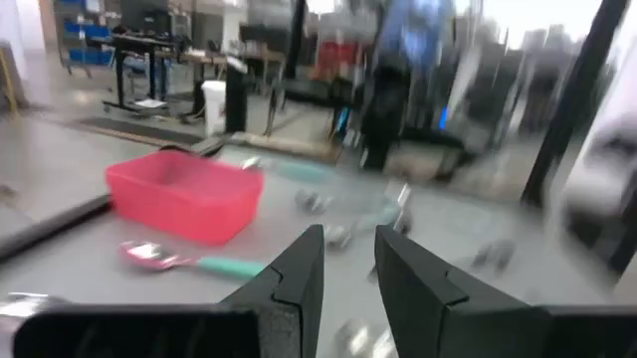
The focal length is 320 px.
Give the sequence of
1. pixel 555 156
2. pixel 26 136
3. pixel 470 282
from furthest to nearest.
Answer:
pixel 26 136
pixel 555 156
pixel 470 282

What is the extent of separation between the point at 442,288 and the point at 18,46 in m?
6.23

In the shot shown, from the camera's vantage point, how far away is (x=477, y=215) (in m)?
0.66

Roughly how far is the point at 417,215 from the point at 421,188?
6.12 inches

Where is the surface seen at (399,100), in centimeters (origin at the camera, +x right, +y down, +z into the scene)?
(14.7, -15.3, 60.5)

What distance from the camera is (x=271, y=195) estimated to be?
589mm

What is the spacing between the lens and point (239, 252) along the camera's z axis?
1.349 ft

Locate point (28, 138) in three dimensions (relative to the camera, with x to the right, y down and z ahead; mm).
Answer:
(-2783, -411, 3027)

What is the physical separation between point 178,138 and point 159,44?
1498 mm

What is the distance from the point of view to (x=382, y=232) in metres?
0.10

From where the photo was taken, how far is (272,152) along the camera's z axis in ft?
2.68

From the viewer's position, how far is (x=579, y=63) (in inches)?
24.20

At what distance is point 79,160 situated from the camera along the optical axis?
9.102ft

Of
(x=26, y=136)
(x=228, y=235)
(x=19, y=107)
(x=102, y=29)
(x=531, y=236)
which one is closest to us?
(x=228, y=235)

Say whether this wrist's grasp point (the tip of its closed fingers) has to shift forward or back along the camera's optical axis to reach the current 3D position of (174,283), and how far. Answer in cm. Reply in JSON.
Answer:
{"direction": "forward", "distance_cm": 22.8}

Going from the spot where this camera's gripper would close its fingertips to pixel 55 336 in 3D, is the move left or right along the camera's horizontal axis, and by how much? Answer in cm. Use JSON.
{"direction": "left", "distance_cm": 3.9}

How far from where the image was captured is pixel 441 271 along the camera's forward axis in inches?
2.79

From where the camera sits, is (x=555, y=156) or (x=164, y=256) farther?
(x=555, y=156)

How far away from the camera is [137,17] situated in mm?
4065

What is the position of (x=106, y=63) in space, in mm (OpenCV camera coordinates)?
(-3415, -1895, 5077)

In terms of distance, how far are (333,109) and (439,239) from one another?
2.296 ft

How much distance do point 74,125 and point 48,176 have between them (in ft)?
4.91

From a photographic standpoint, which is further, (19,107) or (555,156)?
(19,107)

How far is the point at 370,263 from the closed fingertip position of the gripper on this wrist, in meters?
0.34

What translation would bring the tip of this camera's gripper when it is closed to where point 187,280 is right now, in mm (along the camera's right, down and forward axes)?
(-153, 87, 234)

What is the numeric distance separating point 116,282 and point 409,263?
0.35 meters

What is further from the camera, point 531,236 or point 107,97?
point 107,97
